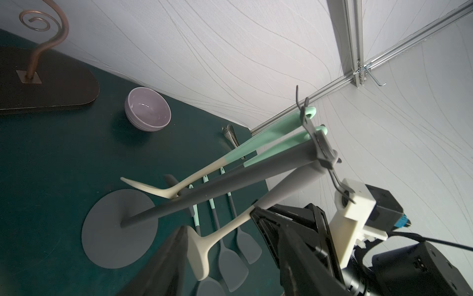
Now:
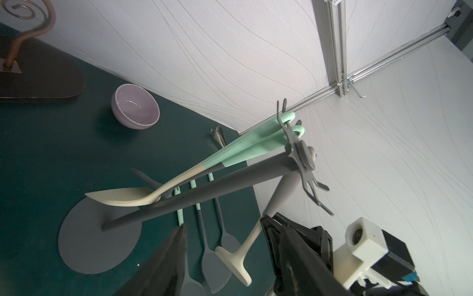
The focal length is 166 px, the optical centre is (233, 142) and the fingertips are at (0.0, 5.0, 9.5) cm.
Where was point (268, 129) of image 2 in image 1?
[286, 124]
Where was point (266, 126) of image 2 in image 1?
[283, 121]
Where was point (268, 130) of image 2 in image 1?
[286, 125]
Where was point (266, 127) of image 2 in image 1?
[283, 122]
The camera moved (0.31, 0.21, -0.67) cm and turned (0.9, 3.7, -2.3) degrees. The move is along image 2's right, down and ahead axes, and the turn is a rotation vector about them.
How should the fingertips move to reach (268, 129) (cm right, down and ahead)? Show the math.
Same point in image 1: (286, 124)
Lens distortion: small
Without the rotation = (286, 124) rotated by (-0.9, -3.7, 2.3) degrees = (275, 129)
Shift in x = 275 - 268 = 7 px, too small to triangulate
Depth by eye ≈ 15.0 cm
Right of the camera = (x - centre x) · depth / focal length = (268 - 233) · 15.0 / 166 = 3.2 cm
Down from the camera = (y - centre y) · depth / focal length = (129 - 142) · 15.0 / 166 = -1.2 cm
Offset = (right, down, depth) - fingertips = (3.2, -1.2, 15.0) - (0.0, 5.0, 9.5) = (3.2, -6.2, 5.5) cm
Is that point where the fingertips would close? no
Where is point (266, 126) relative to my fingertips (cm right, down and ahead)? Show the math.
Same point in image 1: (283, 121)
Lens distortion: small
Without the rotation = (283, 121) rotated by (-0.9, -3.7, 2.3) degrees = (272, 126)
Shift in x = 272 - 266 = 6 px, too small to triangulate
Depth by eye ≈ 14.9 cm
Right of the camera = (x - centre x) · depth / focal length = (266 - 233) · 14.9 / 166 = 3.0 cm
Down from the camera = (y - centre y) · depth / focal length = (126 - 142) · 14.9 / 166 = -1.4 cm
Offset = (right, down, depth) - fingertips = (3.0, -1.4, 14.9) - (0.0, 5.0, 9.5) = (3.0, -6.4, 5.4) cm
Is that point where the fingertips would close? no
